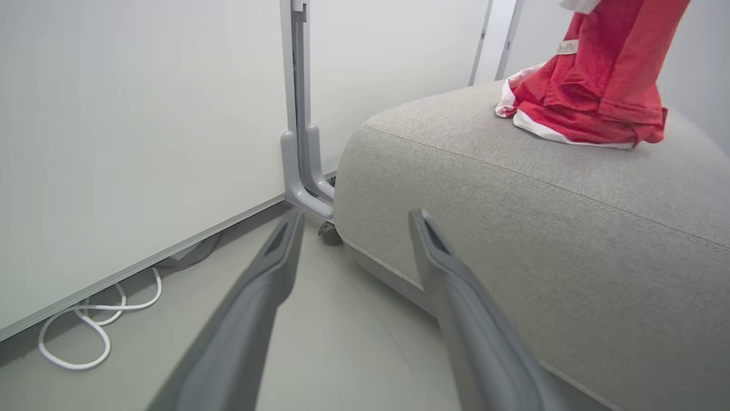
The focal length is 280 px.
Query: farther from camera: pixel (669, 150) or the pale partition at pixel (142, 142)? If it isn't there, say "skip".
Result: I think the pale partition at pixel (142, 142).
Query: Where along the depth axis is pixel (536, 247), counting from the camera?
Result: About 0.297m from the camera.
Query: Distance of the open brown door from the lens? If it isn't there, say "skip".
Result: skip
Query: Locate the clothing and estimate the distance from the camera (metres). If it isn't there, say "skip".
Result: (576, 123), 0.324m
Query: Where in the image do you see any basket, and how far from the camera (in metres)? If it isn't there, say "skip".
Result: skip
